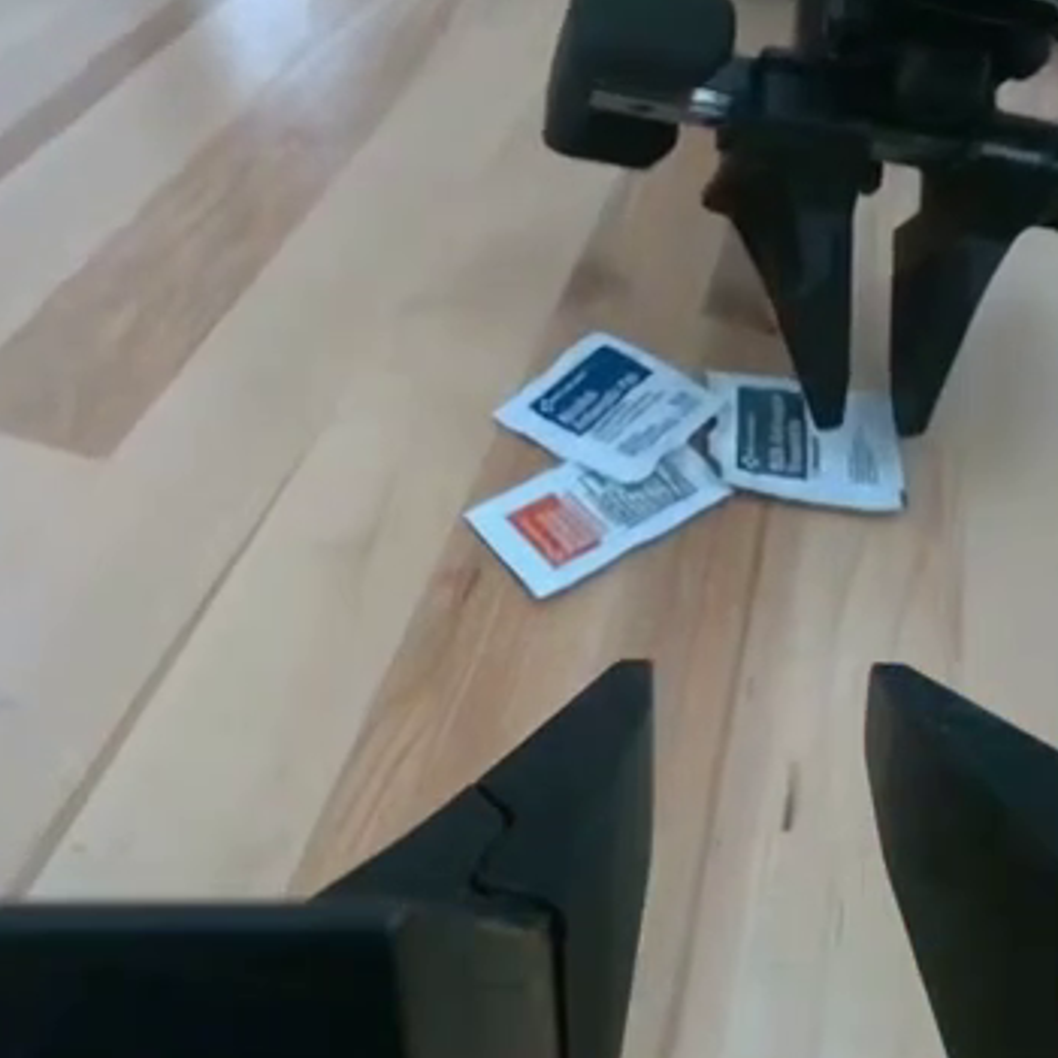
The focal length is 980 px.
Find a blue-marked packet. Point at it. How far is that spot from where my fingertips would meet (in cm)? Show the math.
Where the fingertips would meet: at (764, 699), depth ≈ 10.9 cm
Blue-marked packet: at (612, 409), depth ≈ 28.0 cm
Ahead = object depth - fingertip depth = 28.0 - 10.9 = 17.1 cm
Right of the fingertips ≈ -2.7 cm
Down from the fingertips ≈ -5.4 cm
Distance = sqrt(ahead^2 + right^2 + down^2) = sqrt(17.1^2 + (-2.7)^2 + (-5.4)^2) = 18.1 cm
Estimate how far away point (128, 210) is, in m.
0.304
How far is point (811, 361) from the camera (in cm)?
26.7
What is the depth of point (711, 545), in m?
0.256
